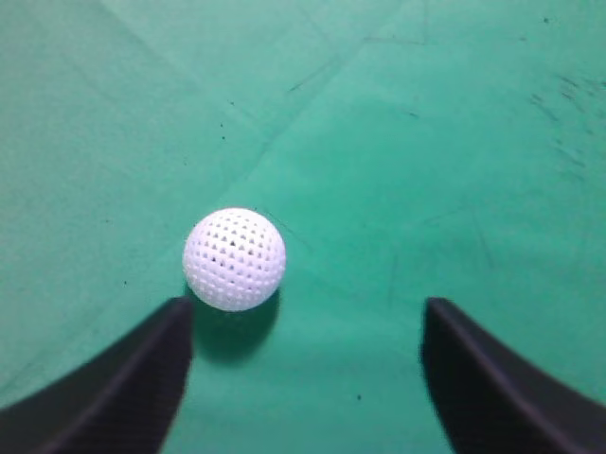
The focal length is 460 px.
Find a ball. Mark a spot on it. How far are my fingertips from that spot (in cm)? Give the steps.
Where the fingertips would meet: pixel (311, 333), depth ≈ 12.0 cm
Ball: pixel (234, 254), depth ≈ 16.8 cm
Ahead = object depth − fingertip depth = 16.8 − 12.0 = 4.8 cm
Right of the fingertips ≈ -2.7 cm
Down from the fingertips ≈ -1.6 cm
Total distance = √(ahead² + right² + down²) = √(4.8² + (-2.7)² + (-1.6)²) = 5.7 cm
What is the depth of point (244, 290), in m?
0.170
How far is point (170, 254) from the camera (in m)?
0.204
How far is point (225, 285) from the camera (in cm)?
16.8
